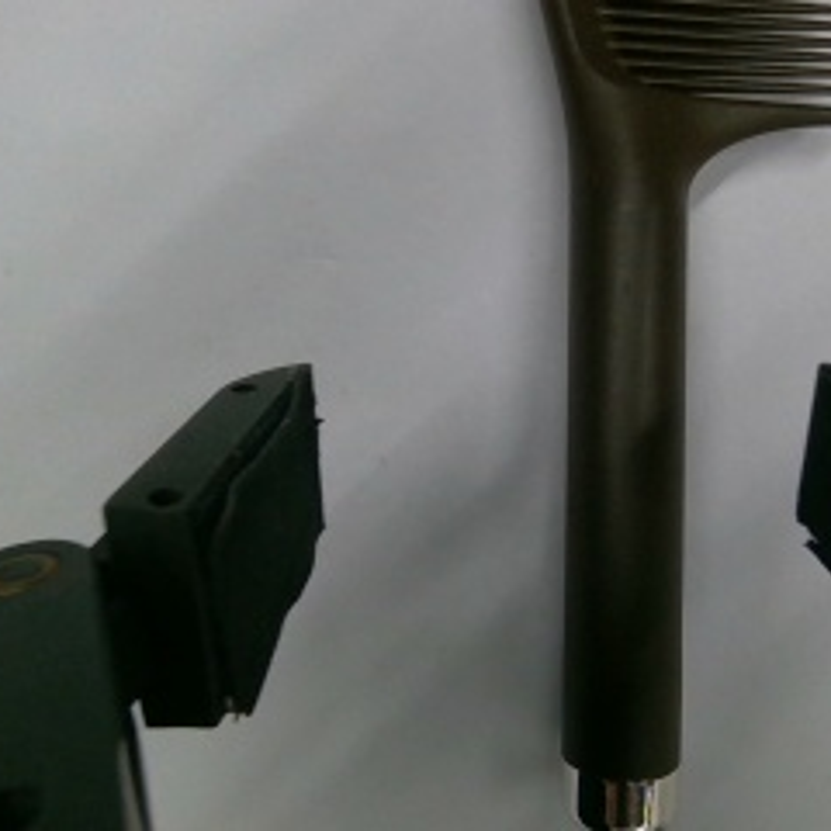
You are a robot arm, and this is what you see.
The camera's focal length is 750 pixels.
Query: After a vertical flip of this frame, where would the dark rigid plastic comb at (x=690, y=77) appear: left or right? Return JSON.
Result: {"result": "right"}
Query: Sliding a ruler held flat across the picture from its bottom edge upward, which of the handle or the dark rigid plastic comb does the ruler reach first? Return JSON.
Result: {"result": "the handle"}
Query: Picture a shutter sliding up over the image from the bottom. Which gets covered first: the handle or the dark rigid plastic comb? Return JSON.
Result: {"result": "the handle"}
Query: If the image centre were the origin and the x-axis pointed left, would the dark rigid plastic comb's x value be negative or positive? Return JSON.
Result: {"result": "negative"}
